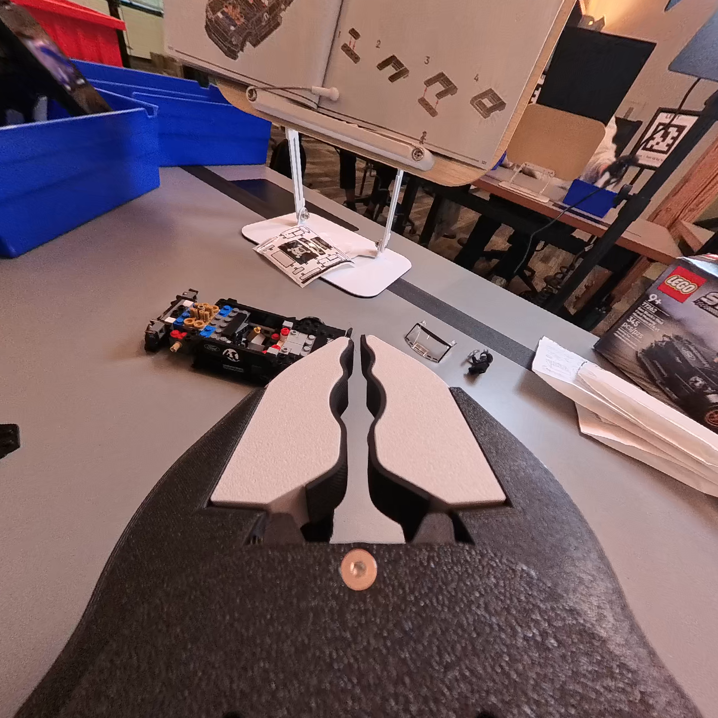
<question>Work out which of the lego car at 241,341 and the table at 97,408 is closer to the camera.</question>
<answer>the table</answer>
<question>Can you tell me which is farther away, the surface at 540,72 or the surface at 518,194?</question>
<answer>the surface at 518,194</answer>
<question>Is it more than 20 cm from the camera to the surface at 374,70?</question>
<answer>yes</answer>
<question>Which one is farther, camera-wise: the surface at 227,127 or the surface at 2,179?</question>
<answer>the surface at 227,127</answer>
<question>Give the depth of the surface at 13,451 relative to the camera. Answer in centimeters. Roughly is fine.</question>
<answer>17 cm</answer>
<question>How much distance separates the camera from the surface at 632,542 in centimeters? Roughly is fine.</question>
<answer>23 cm</answer>
